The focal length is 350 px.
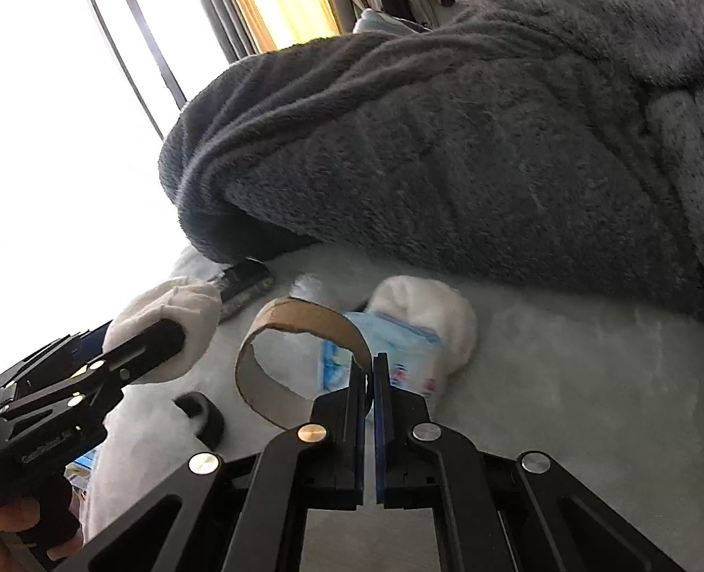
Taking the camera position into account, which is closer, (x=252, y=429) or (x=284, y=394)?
(x=284, y=394)

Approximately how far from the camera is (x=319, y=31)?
150.6cm

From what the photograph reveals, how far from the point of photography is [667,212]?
0.145 meters

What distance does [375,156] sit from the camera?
9.12 inches

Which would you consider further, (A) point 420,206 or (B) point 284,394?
(A) point 420,206

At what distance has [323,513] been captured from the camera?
0.513ft

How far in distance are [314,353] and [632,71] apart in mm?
330

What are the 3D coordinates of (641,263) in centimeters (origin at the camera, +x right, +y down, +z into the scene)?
(16.8, -1.1, 15.4)

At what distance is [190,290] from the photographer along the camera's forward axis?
0.579 feet

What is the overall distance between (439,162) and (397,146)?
0.031 meters

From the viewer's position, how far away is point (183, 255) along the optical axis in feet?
1.522

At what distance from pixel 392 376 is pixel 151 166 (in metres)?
2.269

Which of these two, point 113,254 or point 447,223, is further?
point 113,254

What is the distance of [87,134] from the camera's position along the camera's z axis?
1.322 m

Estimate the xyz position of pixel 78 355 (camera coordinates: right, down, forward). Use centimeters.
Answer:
(-16.0, 4.2, 15.7)

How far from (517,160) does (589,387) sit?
14.1 cm

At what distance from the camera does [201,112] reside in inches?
13.25
